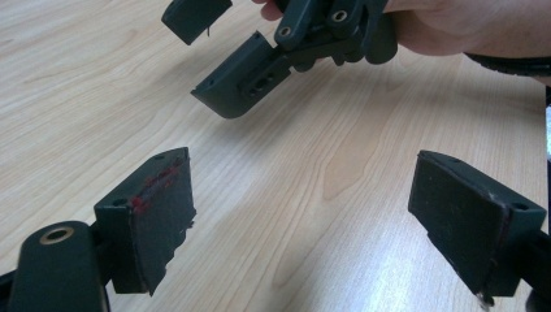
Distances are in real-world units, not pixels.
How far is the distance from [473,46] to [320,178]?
0.128 m

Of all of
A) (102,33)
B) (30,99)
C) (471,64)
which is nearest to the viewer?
(30,99)

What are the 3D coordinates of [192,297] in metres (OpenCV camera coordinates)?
(-0.039, 0.066, 0.131)

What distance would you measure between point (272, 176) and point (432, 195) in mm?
103

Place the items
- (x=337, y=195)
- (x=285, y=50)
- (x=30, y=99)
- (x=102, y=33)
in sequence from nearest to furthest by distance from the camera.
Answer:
(x=285, y=50) → (x=337, y=195) → (x=30, y=99) → (x=102, y=33)

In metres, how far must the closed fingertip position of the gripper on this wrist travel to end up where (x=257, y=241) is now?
0.057

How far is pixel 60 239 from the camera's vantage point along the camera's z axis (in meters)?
0.060

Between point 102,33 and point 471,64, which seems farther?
point 471,64

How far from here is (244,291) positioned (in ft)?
0.443

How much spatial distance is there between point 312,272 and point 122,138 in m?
0.143

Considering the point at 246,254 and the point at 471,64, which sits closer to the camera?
the point at 246,254

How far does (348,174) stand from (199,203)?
0.313 feet

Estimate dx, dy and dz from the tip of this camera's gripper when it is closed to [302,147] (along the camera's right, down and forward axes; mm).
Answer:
(9, -13, 80)

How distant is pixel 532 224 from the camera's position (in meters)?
0.064

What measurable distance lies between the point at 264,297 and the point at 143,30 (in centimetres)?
25.2

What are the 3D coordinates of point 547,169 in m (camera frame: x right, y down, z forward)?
(0.199, 0.010, 0.205)

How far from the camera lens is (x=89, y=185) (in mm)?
160

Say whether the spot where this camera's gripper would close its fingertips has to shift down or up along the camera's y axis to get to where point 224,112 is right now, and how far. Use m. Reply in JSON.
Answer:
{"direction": "up", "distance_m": 0.028}

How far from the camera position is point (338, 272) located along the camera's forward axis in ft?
0.477

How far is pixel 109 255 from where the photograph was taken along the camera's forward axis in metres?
0.065

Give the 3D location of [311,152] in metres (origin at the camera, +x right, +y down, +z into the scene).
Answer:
(0.024, -0.002, 0.192)

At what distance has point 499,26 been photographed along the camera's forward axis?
0.540 feet

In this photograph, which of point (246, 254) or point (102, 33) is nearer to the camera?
point (246, 254)

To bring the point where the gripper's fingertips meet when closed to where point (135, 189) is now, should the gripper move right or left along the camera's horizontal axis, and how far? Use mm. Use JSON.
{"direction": "left", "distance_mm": 45}

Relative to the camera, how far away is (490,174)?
0.196m

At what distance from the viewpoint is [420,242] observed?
160 mm
